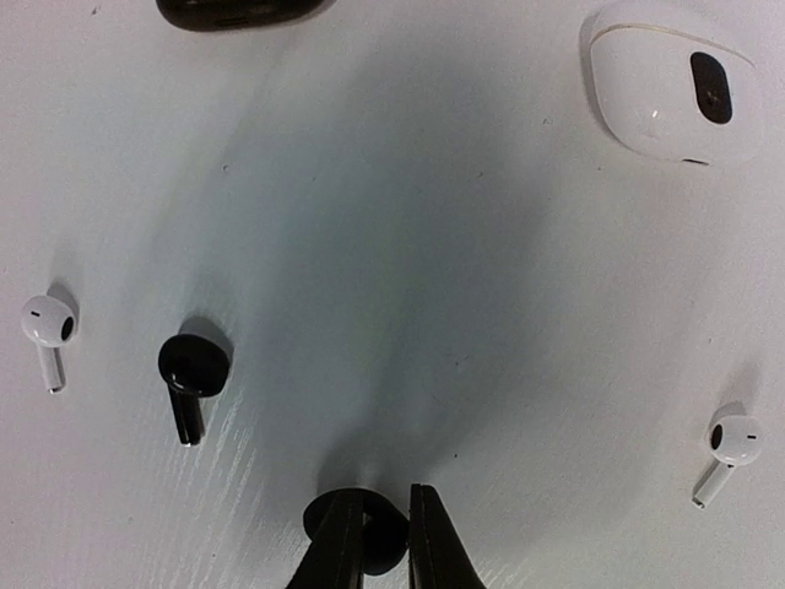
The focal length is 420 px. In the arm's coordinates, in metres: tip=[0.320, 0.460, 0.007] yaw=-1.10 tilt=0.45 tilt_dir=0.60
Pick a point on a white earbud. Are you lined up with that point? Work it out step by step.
White earbud: pixel (47, 318)
Going straight down, the gripper lands at: (383, 495)
Gap right in the image ≈ -0.099 m
Gap up in the image ≈ 0.046 m
Image right, in the arm's axes = (cos(yaw), sin(yaw)) = (cos(-1.10), sin(-1.10)) = (0.454, -0.891)
Image up, in the arm's axes = (-sin(yaw), cos(yaw)) = (0.891, 0.454)
Move = gap right * image right + gap up * image up = -0.099 * (0.454, -0.891) + 0.046 * (0.891, 0.454) = (-0.004, 0.109) m
Goal = tip + move = (0.320, 0.460) + (-0.004, 0.109) = (0.316, 0.569) m
Length of the move = sqrt((-0.004)^2 + 0.109^2) = 0.109 m
Lined up (within 0.02 m)? 0.109 >= 0.02, so no
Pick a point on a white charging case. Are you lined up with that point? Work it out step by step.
White charging case: pixel (677, 88)
Going straight down, the gripper lands at: (383, 495)
Gap right in the image ≈ 0.072 m
Gap up in the image ≈ 0.100 m
Image right, in the arm's axes = (cos(yaw), sin(yaw)) = (cos(-1.10), sin(-1.10)) = (0.454, -0.891)
Image up, in the arm's axes = (-sin(yaw), cos(yaw)) = (0.891, 0.454)
Move = gap right * image right + gap up * image up = 0.072 * (0.454, -0.891) + 0.100 * (0.891, 0.454) = (0.122, -0.019) m
Goal = tip + move = (0.320, 0.460) + (0.122, -0.019) = (0.442, 0.441) m
Length of the move = sqrt(0.122^2 + (-0.019)^2) = 0.123 m
Lined up (within 0.02 m)? 0.123 >= 0.02, so no
